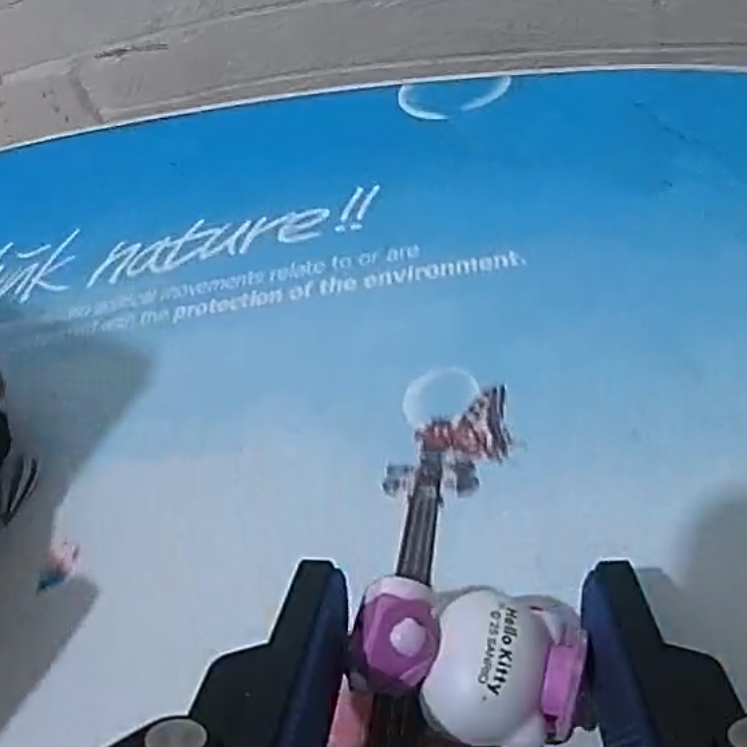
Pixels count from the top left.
Measured end to end, the small purple-and-white toy at (498, 667) is approximately 3.1 cm.
